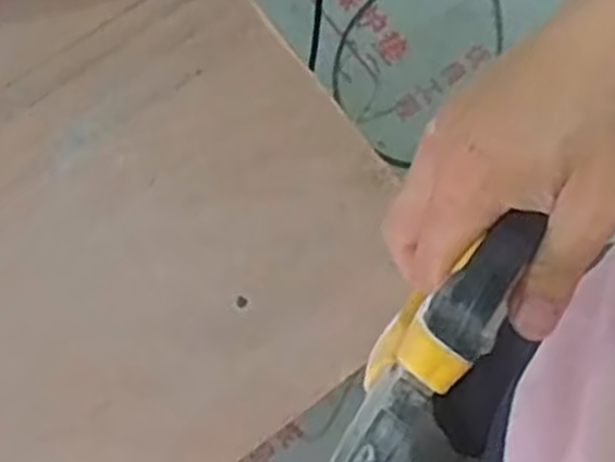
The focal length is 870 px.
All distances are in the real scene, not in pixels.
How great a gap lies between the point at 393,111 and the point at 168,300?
0.882 metres

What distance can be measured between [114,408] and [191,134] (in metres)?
0.184

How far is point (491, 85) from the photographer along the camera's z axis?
31.9 centimetres

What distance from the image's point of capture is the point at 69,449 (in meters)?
0.546

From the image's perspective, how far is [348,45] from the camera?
4.546 feet

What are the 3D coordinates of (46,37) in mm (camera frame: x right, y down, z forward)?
(-179, -132, 581)

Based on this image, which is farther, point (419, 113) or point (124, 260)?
point (419, 113)

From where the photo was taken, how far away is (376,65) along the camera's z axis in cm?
138.8

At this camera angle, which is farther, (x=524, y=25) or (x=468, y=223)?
(x=524, y=25)

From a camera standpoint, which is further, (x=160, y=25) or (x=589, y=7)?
(x=160, y=25)

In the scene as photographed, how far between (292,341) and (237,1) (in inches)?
9.13

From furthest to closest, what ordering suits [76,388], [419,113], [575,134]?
[419,113], [76,388], [575,134]

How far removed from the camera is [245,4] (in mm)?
587

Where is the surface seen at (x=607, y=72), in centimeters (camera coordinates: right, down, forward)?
(10.2, -5.4, 30.2)

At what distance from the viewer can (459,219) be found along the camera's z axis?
0.316m

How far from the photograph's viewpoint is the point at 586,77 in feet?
0.995

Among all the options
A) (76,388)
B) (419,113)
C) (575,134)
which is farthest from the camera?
(419,113)

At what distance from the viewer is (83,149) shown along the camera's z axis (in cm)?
56.9

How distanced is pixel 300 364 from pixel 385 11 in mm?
962

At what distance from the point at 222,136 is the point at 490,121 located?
29.3 centimetres

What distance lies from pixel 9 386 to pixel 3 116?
0.178 meters

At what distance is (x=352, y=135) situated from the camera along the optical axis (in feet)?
1.917

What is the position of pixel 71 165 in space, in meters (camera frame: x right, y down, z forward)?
(-0.157, -0.044, 0.567)
